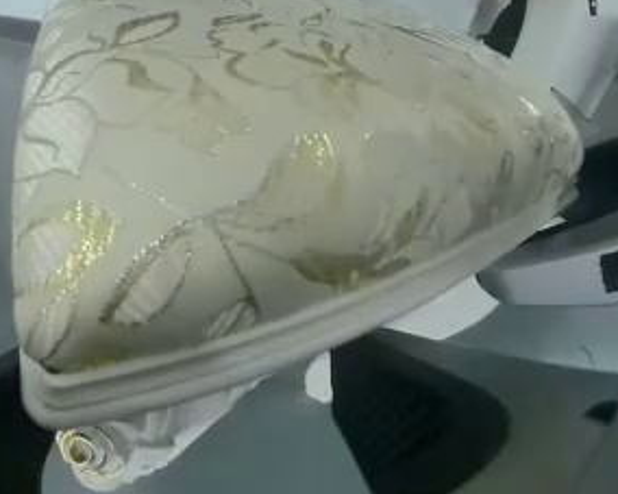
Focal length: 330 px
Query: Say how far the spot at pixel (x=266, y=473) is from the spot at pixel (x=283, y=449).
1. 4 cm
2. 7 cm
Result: 1
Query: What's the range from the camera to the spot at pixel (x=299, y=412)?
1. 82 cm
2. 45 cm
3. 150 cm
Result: 2
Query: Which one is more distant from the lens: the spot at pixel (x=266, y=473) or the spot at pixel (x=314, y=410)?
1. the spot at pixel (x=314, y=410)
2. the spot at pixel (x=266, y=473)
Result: 1
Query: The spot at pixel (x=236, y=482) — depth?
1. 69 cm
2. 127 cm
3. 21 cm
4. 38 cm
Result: 4
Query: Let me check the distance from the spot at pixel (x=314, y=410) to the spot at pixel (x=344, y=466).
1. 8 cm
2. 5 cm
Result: 1
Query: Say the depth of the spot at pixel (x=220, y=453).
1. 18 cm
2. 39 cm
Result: 2
